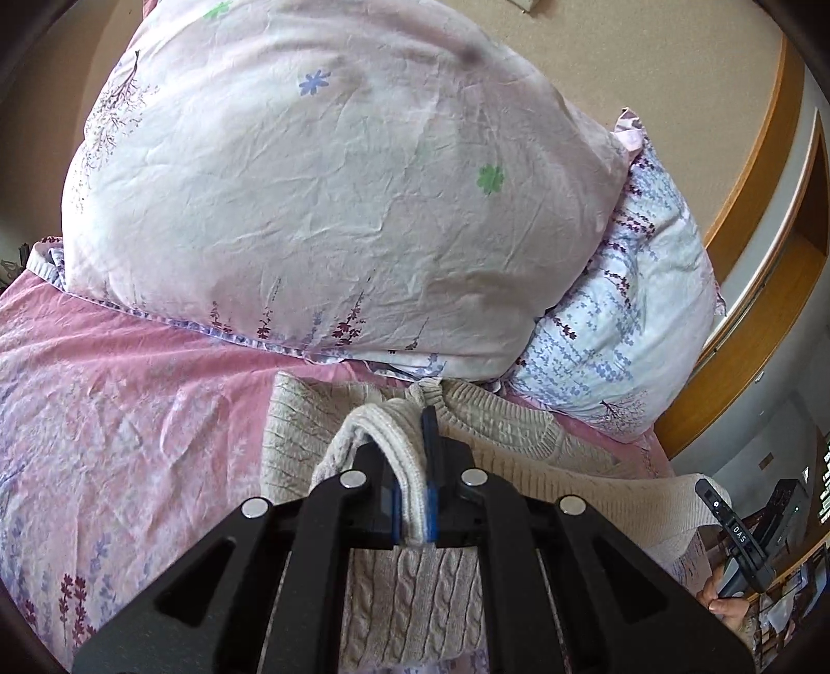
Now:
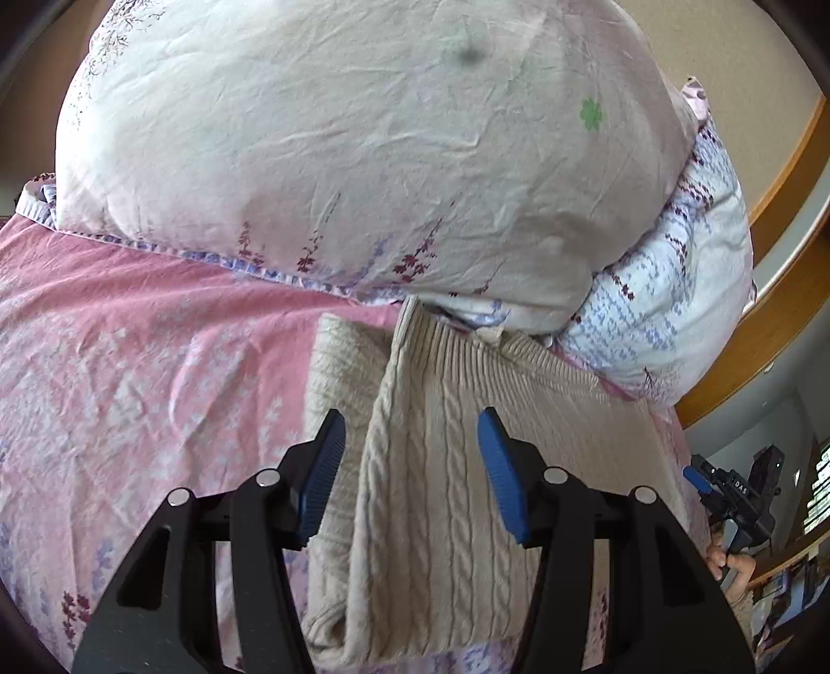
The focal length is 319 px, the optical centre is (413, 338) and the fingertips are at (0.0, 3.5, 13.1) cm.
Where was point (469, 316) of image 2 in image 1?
[410, 369]
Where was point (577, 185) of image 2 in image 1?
[484, 246]
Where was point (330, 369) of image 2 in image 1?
[281, 415]
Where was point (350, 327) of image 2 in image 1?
[298, 382]
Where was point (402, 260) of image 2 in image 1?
[338, 327]
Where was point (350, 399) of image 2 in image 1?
[296, 438]
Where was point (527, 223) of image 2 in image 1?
[439, 286]
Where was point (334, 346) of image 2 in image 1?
[285, 397]
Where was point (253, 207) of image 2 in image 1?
[218, 290]
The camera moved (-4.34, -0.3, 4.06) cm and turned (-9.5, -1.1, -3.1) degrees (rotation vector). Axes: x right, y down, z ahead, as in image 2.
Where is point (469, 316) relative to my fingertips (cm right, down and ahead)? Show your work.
Match in image 1: (410, 369)
Lens distortion: small
With the camera's turn undone = (410, 369) rotated by (9.5, 1.1, 3.1) degrees = (416, 316)
Parallax in x = 416 - 469 = -53 px
Pixels from centre = 416 - 413 = 3 px
Depth = (focal length · move right - pixels from centre · move ahead) / parallax = (319 · (-4.34) - 3 · 4.06) / (-53) = (-1384.46 - 12.18) / (-53) = -1396.64 / (-53) = 26.4 cm
Right of the camera = (x - centre x) · depth / focal length = (469 - 413) · 26.4 / 319 = 4.6 cm
Down from the camera = (y - centre y) · depth / focal length = (316 - 338) · 26.4 / 319 = -1.8 cm
Offset = (right, down, depth) - fingertips = (4.6, -1.8, 26.4) - (0.0, 3.5, 13.1) = (4.6, -5.3, 13.3) cm
Would closing now pinch that exact spot? no
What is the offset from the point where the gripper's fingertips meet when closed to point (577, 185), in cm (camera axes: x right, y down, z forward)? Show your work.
Match in image 1: (484, 246)
Lens distortion: too large to triangulate
Depth ≈ 16.5 cm
Right of the camera ≈ 10.4 cm
Down from the camera ≈ -9.6 cm
Offset = (right, down, depth) - fingertips = (10.4, -9.6, 16.5) - (0.0, 3.5, 13.1) = (10.4, -13.1, 3.4) cm
Would closing now pinch that exact spot? no
